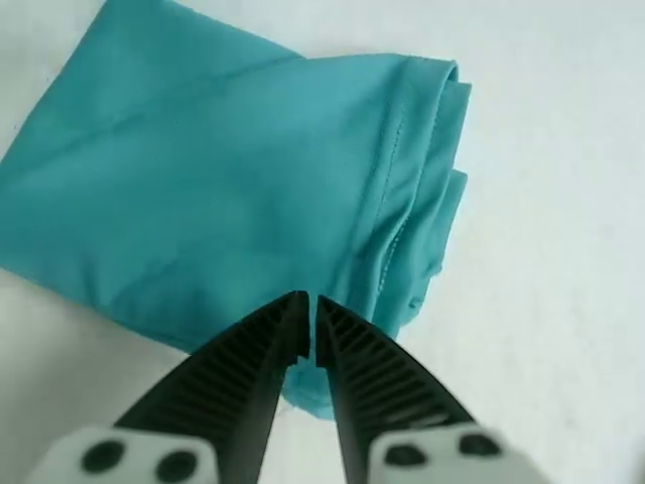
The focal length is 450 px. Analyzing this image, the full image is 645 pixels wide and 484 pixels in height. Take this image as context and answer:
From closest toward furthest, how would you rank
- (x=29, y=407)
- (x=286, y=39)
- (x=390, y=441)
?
(x=390, y=441) < (x=29, y=407) < (x=286, y=39)

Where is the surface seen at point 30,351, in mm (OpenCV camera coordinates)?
(-119, 43, 179)

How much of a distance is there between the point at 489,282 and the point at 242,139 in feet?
0.41

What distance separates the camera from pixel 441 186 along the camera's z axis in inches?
7.73

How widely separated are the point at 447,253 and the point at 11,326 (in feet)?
0.60

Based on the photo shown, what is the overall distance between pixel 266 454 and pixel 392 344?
0.10 meters

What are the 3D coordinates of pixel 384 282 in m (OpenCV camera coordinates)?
(0.021, 0.017, 0.189)

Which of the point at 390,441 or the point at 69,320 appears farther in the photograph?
the point at 69,320

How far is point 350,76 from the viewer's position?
20.3cm

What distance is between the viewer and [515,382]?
0.19 meters

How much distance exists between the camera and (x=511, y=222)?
20.7 centimetres

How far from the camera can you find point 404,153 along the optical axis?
197mm

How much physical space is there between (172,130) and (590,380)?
21.0 centimetres

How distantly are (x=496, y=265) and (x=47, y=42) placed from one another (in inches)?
8.84

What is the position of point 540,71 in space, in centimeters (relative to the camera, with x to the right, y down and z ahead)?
(10.2, -8.4, 22.4)

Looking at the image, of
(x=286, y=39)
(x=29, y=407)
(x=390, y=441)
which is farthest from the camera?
(x=286, y=39)

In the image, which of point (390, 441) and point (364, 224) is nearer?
point (390, 441)

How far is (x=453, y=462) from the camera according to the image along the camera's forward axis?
7.1 centimetres

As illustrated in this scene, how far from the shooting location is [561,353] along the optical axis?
198mm

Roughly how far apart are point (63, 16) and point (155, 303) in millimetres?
139

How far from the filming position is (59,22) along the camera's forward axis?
206 mm

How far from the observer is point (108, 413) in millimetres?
178

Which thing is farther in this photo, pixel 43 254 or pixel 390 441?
pixel 43 254
